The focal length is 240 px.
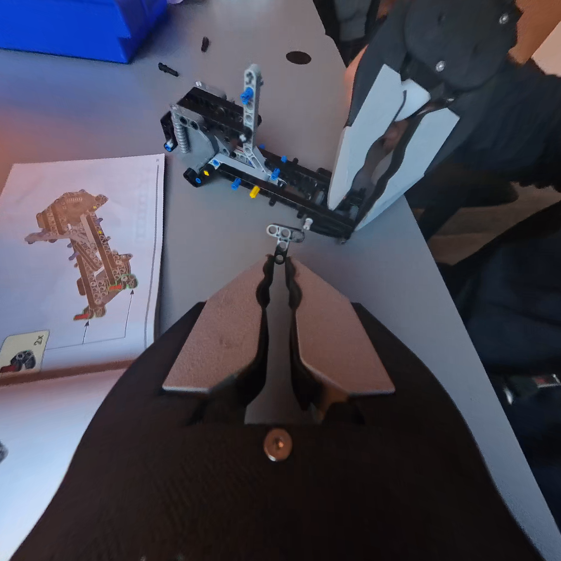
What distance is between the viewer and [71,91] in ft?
0.845

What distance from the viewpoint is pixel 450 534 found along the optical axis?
0.039m

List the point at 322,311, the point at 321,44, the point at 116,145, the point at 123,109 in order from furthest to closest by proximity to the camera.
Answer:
the point at 321,44, the point at 123,109, the point at 116,145, the point at 322,311

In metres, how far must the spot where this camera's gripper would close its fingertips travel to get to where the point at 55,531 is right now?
0.132

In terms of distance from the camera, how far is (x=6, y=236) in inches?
6.98

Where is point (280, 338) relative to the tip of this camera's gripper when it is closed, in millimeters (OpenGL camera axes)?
(0, -55, -11)

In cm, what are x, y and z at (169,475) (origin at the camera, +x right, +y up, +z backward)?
(-2.2, -3.8, -4.5)

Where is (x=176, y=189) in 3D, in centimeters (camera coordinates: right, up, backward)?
(-9.3, 8.2, -21.1)

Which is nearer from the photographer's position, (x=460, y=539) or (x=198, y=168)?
(x=460, y=539)

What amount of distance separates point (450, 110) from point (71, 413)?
288 mm

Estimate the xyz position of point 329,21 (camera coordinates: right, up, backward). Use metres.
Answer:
(0.145, 0.771, -0.699)

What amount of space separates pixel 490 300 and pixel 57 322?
0.354m

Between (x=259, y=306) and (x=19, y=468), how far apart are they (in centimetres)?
12.3

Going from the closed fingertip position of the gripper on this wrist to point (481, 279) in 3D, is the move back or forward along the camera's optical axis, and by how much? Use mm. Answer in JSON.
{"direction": "forward", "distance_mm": 91}

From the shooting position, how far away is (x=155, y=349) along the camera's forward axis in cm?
7.6

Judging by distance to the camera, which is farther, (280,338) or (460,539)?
(280,338)

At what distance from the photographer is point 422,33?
5.81 inches

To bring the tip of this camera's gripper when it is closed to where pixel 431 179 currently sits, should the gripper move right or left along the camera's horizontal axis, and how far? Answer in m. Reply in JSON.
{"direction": "right", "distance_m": 0.218}

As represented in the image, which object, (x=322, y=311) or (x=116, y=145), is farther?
(x=116, y=145)

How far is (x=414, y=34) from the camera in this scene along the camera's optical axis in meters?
0.148

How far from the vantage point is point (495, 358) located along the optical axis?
21.0cm

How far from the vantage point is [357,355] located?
0.241 feet

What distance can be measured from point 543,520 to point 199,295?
0.799 feet

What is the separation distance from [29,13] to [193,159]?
0.871ft

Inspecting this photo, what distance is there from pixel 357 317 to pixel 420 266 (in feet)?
0.467

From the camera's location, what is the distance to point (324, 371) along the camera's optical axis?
0.226ft

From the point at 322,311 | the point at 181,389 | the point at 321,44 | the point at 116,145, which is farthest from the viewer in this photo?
the point at 321,44
